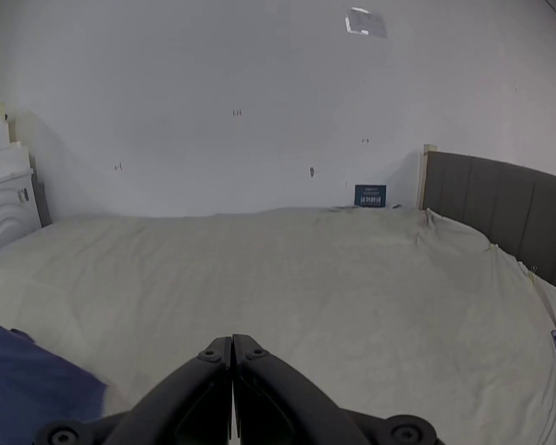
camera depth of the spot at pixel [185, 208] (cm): 113.1
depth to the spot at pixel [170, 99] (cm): 96.7
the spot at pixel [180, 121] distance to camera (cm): 100.6
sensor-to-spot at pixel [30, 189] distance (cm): 87.0
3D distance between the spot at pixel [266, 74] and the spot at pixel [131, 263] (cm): 95.5
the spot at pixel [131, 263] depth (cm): 58.4
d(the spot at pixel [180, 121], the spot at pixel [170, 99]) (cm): 12.2
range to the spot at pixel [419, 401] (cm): 24.1
